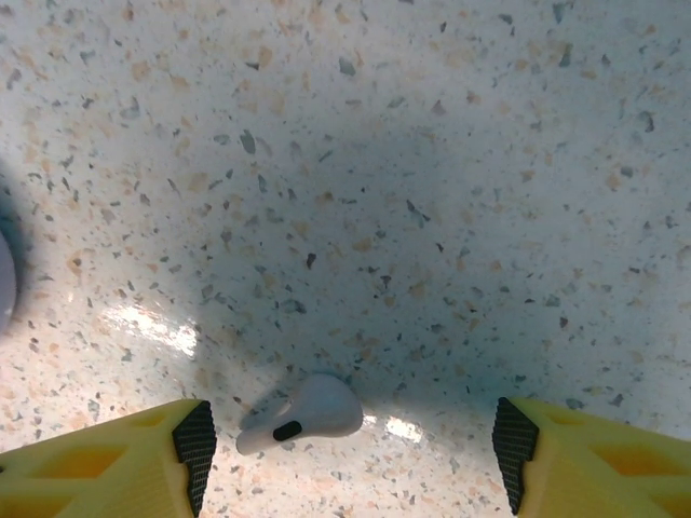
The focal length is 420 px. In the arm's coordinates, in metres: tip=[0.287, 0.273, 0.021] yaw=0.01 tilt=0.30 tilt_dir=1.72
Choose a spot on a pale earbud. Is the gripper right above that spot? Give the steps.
Pale earbud: at (302, 413)
Where the gripper would land: (353, 413)
Error right in the picture ≈ -0.011 m
Error up in the picture ≈ 0.001 m
Picture right, in the arm's axes = (cos(yaw), sin(yaw)) = (cos(0.01), sin(0.01)) = (1.000, 0.010)
Picture up, in the arm's axes = (-sin(yaw), cos(yaw)) = (-0.010, 1.000)
Move = error right · picture right + error up · picture up = -0.011 · (1.000, 0.010) + 0.001 · (-0.010, 1.000) = (-0.011, 0.001) m
New position = tip + move = (0.287, 0.273) + (-0.011, 0.001) = (0.276, 0.274) m
Length of the move = √((-0.011)² + 0.001²) = 0.011 m
Lined up (within 0.02 m)? 0.011 < 0.02, so yes
